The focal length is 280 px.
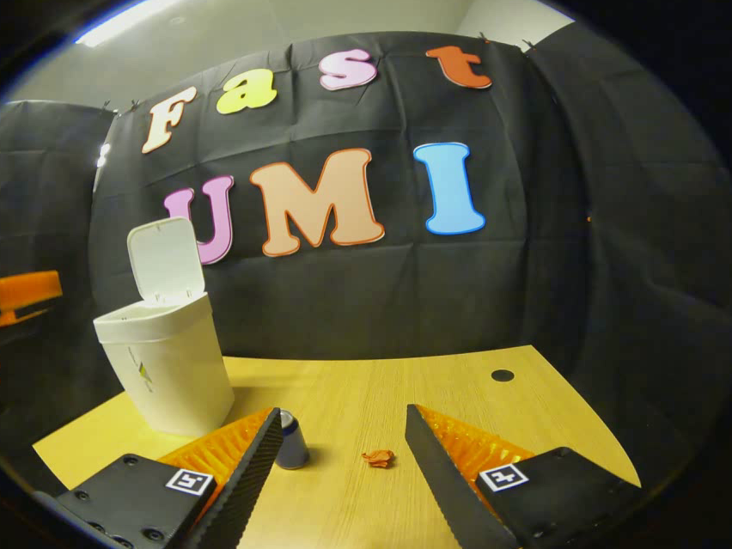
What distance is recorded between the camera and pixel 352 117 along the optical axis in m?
0.709

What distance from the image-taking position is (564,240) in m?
0.674

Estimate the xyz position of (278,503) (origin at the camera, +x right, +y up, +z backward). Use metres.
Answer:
(-0.106, -0.338, -0.237)

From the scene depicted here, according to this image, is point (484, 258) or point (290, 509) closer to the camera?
point (290, 509)

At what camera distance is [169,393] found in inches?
13.71

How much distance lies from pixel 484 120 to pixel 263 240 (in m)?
0.769

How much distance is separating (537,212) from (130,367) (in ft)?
3.346

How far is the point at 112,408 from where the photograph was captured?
16.34 inches

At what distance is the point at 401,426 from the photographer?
0.426 meters

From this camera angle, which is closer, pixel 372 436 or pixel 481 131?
pixel 372 436

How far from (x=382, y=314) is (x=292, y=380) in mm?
311

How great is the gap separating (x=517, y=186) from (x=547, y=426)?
66.5 centimetres

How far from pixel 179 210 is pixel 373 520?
1.056 metres

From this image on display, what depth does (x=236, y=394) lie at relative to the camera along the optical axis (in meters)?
0.564

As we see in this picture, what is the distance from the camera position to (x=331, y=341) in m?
0.785

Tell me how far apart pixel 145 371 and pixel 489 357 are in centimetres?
77.6

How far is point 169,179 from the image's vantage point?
30.99 inches

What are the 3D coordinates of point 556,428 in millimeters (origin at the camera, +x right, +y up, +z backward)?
(340, -273, -329)

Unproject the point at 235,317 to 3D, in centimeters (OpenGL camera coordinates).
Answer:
(-40.6, -14.4, -81.2)

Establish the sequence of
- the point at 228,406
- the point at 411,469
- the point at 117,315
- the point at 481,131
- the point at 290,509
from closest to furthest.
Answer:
the point at 290,509 < the point at 411,469 < the point at 117,315 < the point at 228,406 < the point at 481,131

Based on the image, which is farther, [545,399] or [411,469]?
[545,399]

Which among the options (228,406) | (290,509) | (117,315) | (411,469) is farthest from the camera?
(228,406)

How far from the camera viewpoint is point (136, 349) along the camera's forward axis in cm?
32.4
